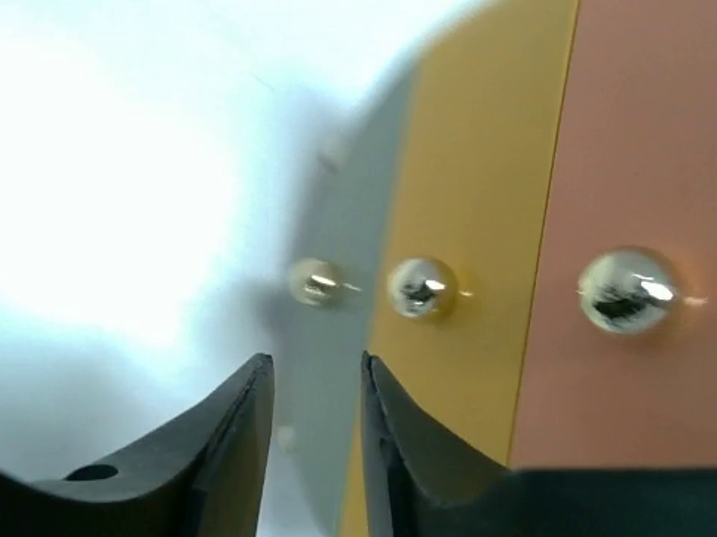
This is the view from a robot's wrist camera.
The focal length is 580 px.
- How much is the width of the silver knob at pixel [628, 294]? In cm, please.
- 1.9 cm.
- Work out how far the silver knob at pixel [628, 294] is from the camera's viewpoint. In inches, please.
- 4.9 in.
